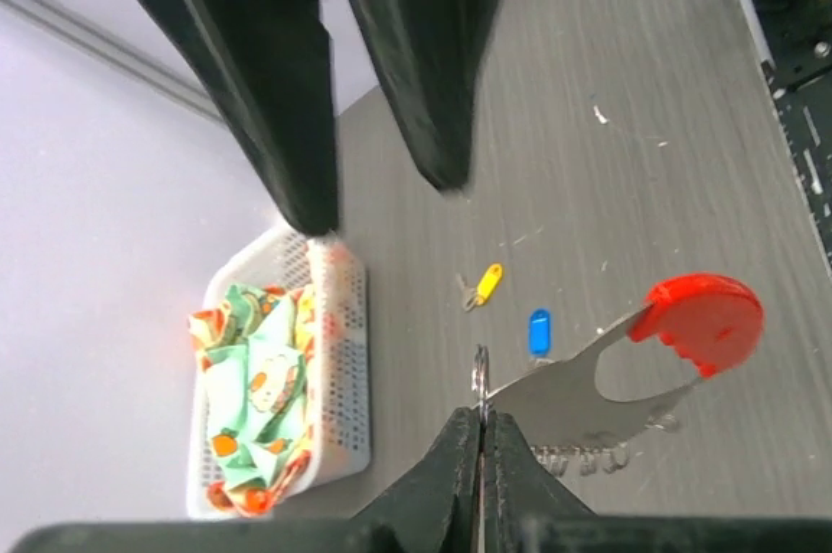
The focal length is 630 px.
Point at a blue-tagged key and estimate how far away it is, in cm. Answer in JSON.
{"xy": [538, 323], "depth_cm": 60.8}
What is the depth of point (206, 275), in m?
0.892
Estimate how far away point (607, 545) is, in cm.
3.4
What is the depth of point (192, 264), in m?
0.879
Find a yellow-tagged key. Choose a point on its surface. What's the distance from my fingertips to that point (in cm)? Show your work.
Where the fingertips would meet: pixel (479, 424), depth ≈ 14.9 cm
Yellow-tagged key: pixel (488, 284), depth ≈ 66.9 cm
Ahead = object depth - fingertip depth = 66.9 - 14.9 = 52.0 cm
Right of the fingertips ≈ 0.1 cm
Down from the fingertips ≈ -8.8 cm
Distance = √(ahead² + right² + down²) = √(52.0² + 0.1² + (-8.8)²) = 52.7 cm
